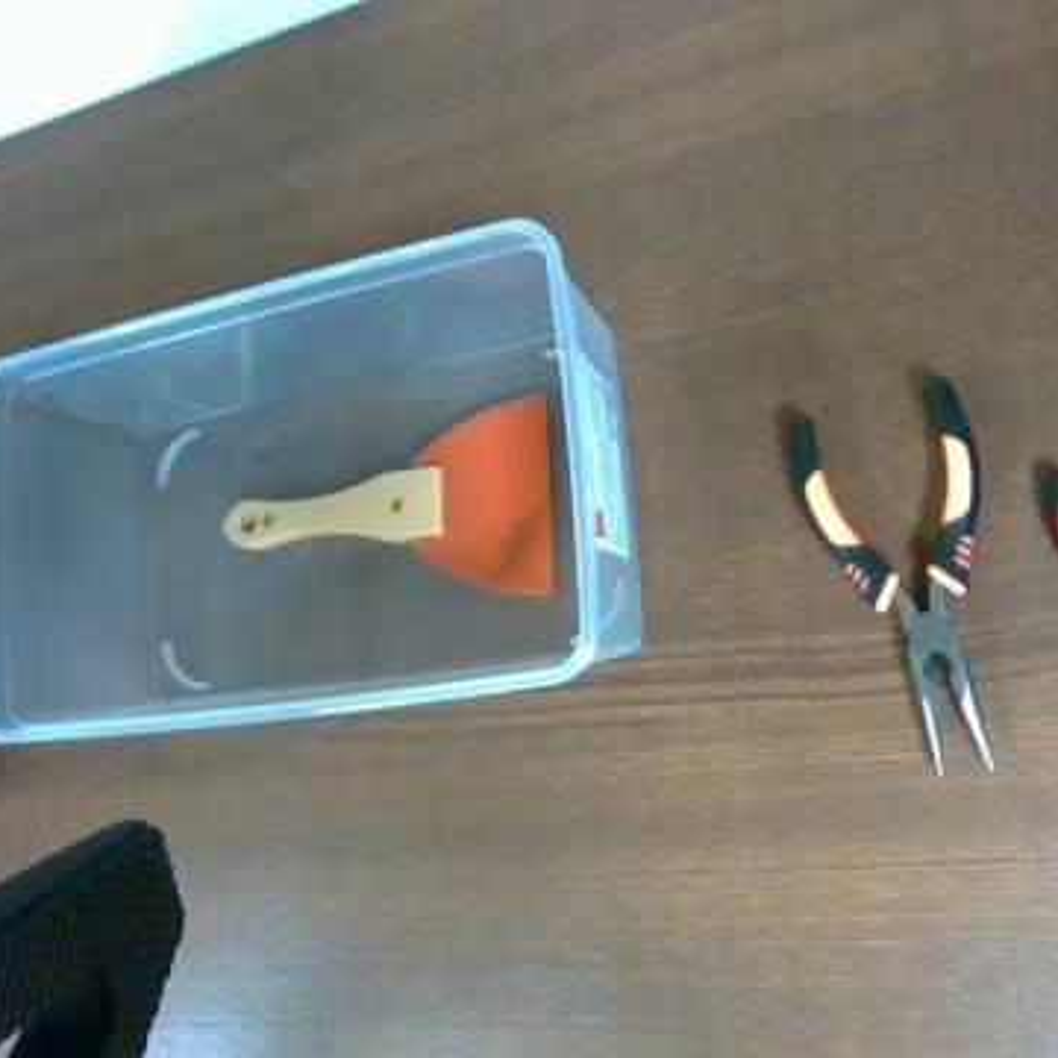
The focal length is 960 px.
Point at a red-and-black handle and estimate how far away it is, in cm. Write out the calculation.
Position in the image: (865, 568)
Endpoints: (790, 433), (887, 607)
Size in the image = sqrt((887 - 790)^2 + (607 - 433)^2) = 199 px
Real size: about 8.8 cm
Distance = focal length * real size / size in the image = 960 * 8.8 / 199 = 42.5 cm
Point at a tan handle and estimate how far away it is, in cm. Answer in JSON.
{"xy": [389, 509], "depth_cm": 47.5}
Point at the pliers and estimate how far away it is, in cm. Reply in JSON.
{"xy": [938, 659], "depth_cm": 40.0}
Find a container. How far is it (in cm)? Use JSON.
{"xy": [277, 392], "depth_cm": 52.1}
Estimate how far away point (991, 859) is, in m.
0.389
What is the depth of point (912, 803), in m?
0.401
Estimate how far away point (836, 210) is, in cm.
44.4
